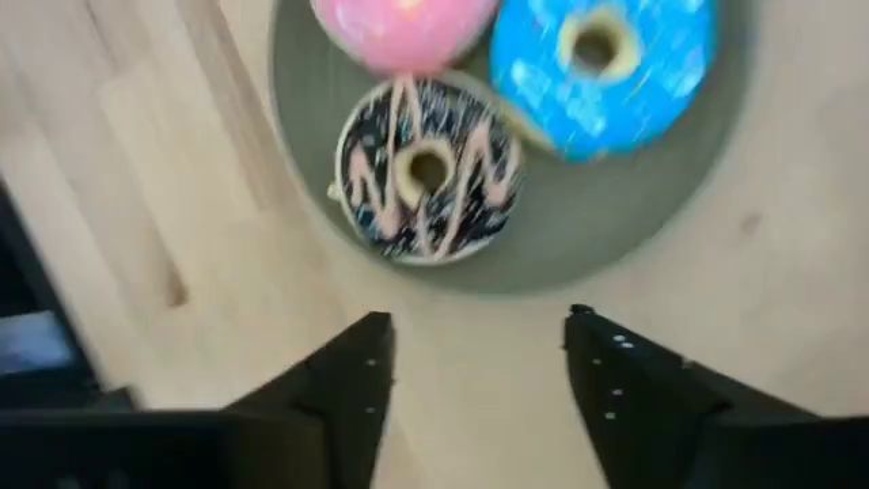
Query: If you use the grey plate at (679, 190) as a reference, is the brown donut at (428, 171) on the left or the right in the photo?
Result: left
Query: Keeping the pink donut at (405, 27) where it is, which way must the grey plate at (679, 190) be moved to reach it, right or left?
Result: left
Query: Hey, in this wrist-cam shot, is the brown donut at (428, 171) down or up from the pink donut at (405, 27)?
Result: down
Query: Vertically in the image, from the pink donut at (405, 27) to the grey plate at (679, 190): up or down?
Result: down
